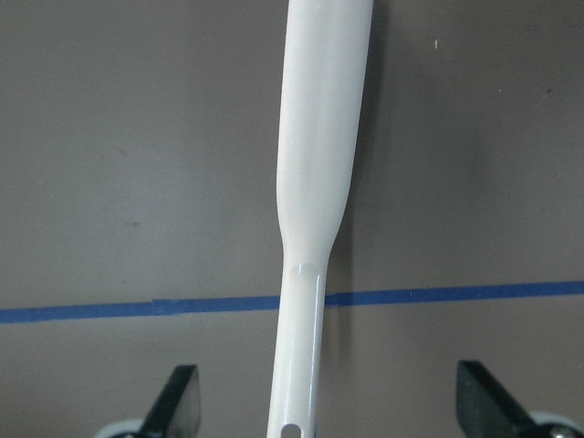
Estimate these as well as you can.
What forward distance along the approach axis separates the fingertips from the white brush handle @ column 327, row 31? Use mm.
=> 46 millimeters
How far is the white brush handle @ column 327, row 31 displaced sideways from the gripper fingers? Use mm.
=> 3 millimeters right
To aim at the white brush handle @ column 327, row 31, must I shift up or down in what my camera sees?
=> Up
